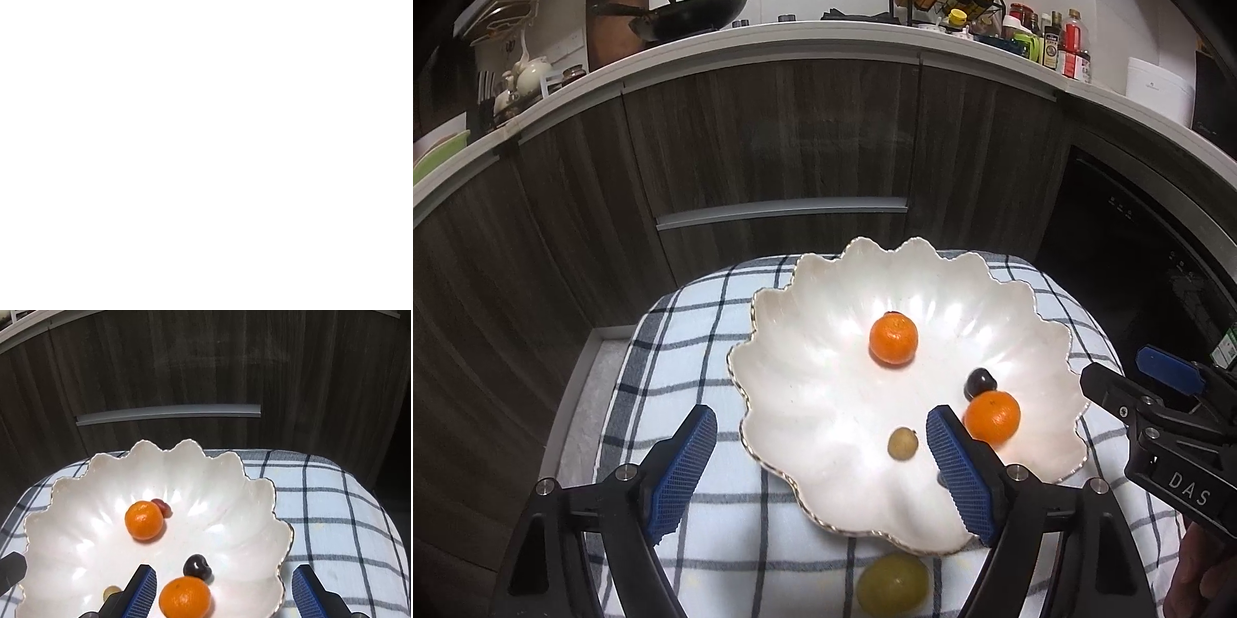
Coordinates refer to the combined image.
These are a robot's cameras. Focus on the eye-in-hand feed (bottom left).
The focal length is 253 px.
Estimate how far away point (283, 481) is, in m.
0.350
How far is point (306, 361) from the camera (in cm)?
54.1
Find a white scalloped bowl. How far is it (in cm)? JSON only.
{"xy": [89, 545], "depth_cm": 27.8}
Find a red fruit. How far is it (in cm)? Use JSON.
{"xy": [162, 508], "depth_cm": 29.9}
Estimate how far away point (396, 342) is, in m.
0.447
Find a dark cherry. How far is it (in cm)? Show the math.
Pixel: (198, 566)
Endpoints: (185, 562), (211, 571)
Size in the image = √((211 - 185)² + (571 - 562)²) = 28 px
Actual size ≈ 2.7 cm
Depth = focal length × actual size / size in the image = 253 × 2.7 / 28 = 24.4 cm
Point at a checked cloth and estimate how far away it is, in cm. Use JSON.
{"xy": [335, 528], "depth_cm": 28.6}
